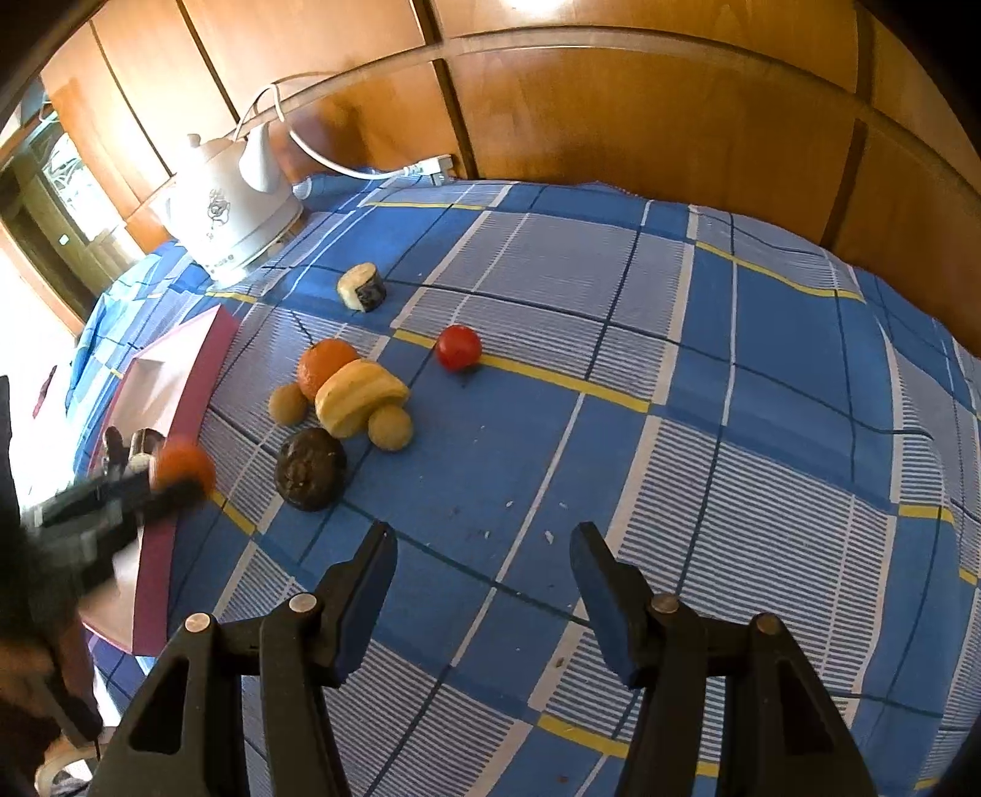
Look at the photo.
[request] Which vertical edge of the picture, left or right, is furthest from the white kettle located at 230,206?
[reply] right
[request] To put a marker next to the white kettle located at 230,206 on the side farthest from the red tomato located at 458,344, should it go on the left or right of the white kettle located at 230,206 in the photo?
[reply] left
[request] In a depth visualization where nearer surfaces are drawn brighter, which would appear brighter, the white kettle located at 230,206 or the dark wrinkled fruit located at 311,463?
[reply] the dark wrinkled fruit
